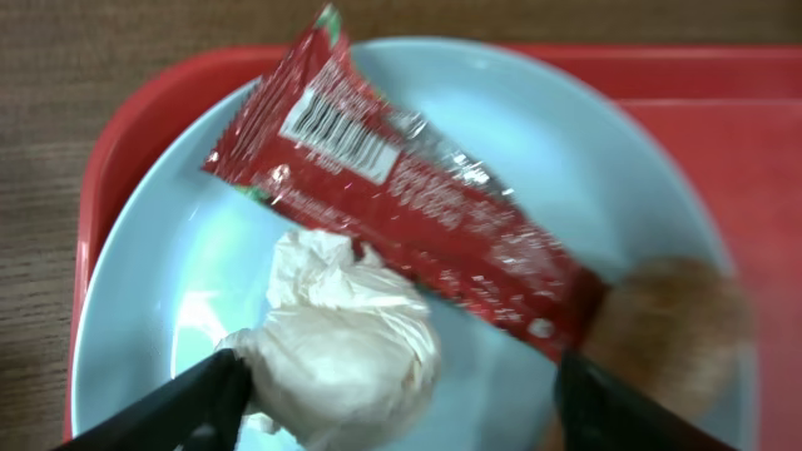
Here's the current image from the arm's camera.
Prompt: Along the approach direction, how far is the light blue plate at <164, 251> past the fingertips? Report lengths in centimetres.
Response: Something like 3.2 centimetres.

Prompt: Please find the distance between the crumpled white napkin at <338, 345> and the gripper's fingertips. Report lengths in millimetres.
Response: That's about 15 millimetres.

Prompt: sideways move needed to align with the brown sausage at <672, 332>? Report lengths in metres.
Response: Approximately 0.071 metres right.

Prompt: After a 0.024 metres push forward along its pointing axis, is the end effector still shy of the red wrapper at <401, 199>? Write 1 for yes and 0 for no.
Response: 1

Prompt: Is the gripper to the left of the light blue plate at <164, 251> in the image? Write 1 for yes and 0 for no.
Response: 0

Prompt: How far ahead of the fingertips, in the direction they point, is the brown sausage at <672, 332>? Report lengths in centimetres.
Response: Approximately 1.1 centimetres.

